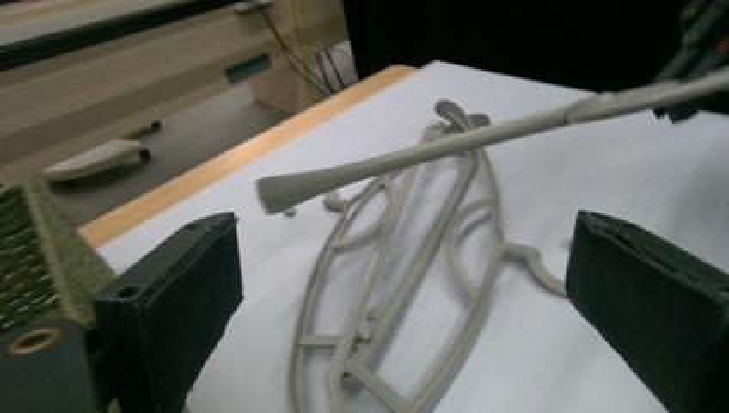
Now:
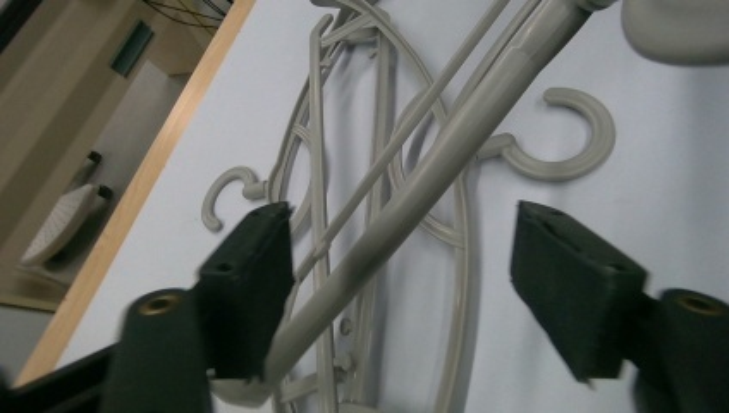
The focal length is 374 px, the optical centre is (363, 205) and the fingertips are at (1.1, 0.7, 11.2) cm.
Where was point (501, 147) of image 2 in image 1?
[529, 255]
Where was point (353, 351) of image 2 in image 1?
[374, 331]
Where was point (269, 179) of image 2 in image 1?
[349, 200]
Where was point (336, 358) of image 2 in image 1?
[360, 329]
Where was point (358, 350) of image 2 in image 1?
[377, 332]
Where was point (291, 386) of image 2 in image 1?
[308, 337]
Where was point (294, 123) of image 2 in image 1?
[384, 175]
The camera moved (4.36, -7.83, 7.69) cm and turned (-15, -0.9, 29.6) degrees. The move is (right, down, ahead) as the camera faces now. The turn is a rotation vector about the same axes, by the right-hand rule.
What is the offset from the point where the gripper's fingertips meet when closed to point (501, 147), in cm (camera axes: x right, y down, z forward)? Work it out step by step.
Match in image 1: (529, 255)
Lens distortion: small
With the camera's turn undone = (529, 255) rotated by (15, 0.9, -29.6) degrees = (519, 67)
Parallax in y = 67 - 147 = -80 px
Pixels from centre = 67 - 205 = -138 px
Depth = (focal length · move down - pixels from centre · move ahead) / parallax = (374 · (-7.83) - (-138) · 7.69) / (-80) = (-2928.42 - (-1061.22)) / (-80) = -1867.2 / (-80) = 23.3 cm
Right of the camera = (x - centre x) · depth / focal length = (501 - 363) · 23.3 / 374 = 8.6 cm
Down from the camera = (y - centre y) · depth / focal length = (147 - 205) · 23.3 / 374 = -3.6 cm
Offset = (right, down, depth) - fingertips = (8.6, -3.6, 23.3) - (1.1, 0.7, 11.2) = (7.5, -4.3, 12.1) cm
If I closed now, would that point be between the fingertips? no
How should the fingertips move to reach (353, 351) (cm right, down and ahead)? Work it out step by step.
Match in image 1: (374, 331)
Lens distortion: small
With the camera's turn undone = (374, 331) rotated by (15, 0.9, -29.6) degrees = (413, 211)
Parallax in y = 211 - 351 = -140 px
Pixels from centre = 211 - 205 = 6 px
Depth = (focal length · move down - pixels from centre · move ahead) / parallax = (374 · (-7.83) - 6 · 7.69) / (-140) = (-2928.42 - 46.14) / (-140) = -2974.56 / (-140) = 21.2 cm
Right of the camera = (x - centre x) · depth / focal length = (353 - 363) · 21.2 / 374 = -0.6 cm
Down from the camera = (y - centre y) · depth / focal length = (351 - 205) · 21.2 / 374 = 8.3 cm
Offset = (right, down, depth) - fingertips = (-0.6, 8.3, 21.2) - (1.1, 0.7, 11.2) = (-1.7, 7.6, 10.0) cm
If I closed now, would that point be between the fingertips? no
